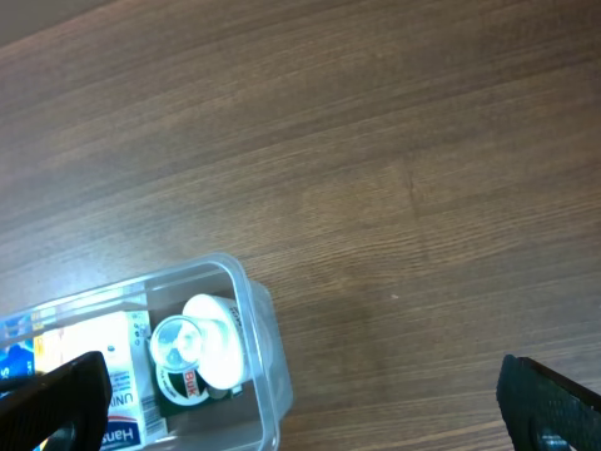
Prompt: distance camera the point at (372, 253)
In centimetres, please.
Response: 34.0 cm, roughly.

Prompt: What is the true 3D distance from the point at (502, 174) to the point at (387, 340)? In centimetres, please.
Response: It's about 16.6 cm.

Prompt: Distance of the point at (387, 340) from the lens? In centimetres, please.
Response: About 32.3 cm.

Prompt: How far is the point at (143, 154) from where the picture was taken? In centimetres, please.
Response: I'd say 41.1 cm.

